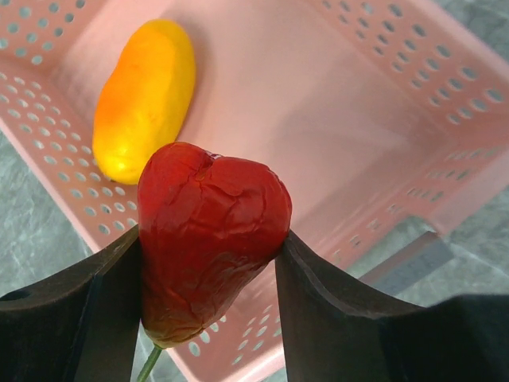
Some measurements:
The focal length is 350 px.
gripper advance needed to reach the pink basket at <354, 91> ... 0.118 m.
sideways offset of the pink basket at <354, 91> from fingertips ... 0.092 m right.
